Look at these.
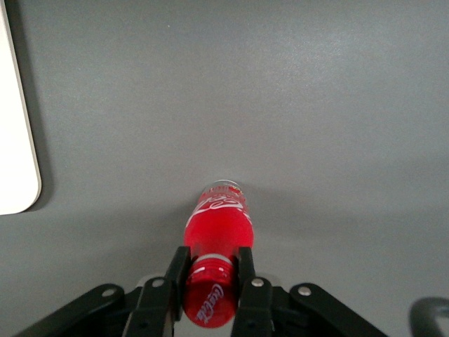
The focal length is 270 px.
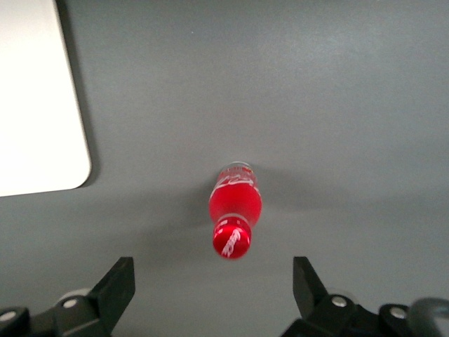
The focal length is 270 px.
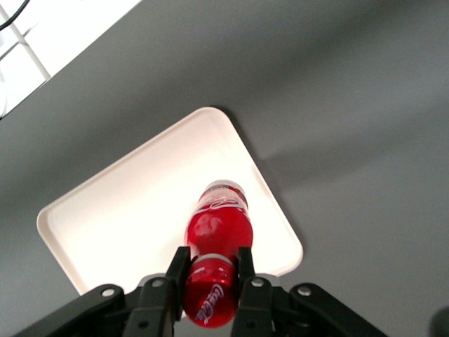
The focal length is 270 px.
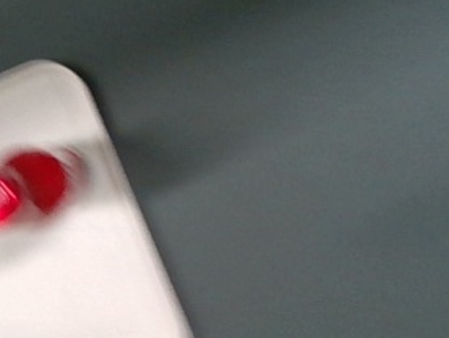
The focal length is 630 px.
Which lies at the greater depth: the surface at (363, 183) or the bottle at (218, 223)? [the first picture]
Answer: the surface at (363, 183)
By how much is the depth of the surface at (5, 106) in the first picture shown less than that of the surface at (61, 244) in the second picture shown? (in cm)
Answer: 10.3 centimetres
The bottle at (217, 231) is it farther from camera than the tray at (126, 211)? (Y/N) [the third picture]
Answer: N
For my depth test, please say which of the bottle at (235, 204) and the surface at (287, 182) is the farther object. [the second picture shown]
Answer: the surface at (287, 182)
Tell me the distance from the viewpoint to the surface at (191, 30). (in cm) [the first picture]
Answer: 26.9 centimetres
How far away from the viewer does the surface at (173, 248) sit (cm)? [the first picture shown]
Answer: 29.6 centimetres
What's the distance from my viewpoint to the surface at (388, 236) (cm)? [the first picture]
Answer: 29.9 centimetres
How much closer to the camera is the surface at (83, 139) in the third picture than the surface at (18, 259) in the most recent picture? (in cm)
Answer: 7.4 centimetres
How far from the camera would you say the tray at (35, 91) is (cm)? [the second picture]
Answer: 33.2 centimetres
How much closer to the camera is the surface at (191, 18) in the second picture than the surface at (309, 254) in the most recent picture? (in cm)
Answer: 18.1 centimetres
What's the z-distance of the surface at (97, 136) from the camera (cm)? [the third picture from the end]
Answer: 34.3 centimetres
